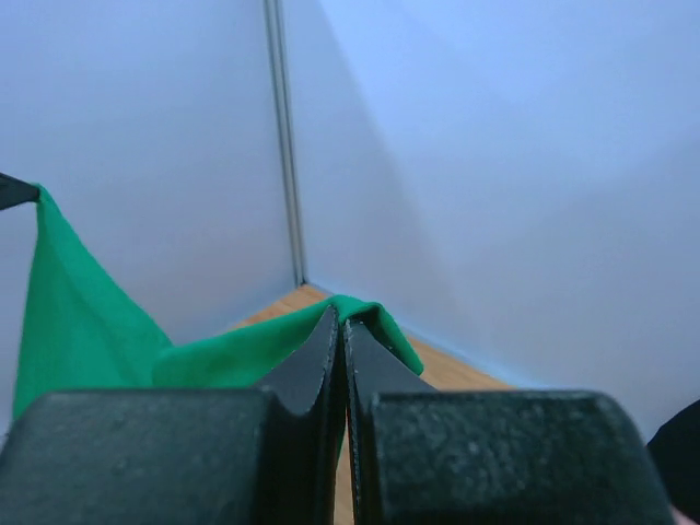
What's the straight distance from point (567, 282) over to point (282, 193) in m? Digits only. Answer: 0.705
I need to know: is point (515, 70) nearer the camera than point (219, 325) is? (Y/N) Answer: Y
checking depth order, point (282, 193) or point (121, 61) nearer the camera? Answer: point (121, 61)
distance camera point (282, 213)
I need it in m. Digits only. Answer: 1.138
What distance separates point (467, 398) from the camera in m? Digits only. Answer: 0.034
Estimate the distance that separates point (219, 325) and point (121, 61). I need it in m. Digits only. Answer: 0.634
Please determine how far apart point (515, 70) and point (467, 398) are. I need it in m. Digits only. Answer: 0.733
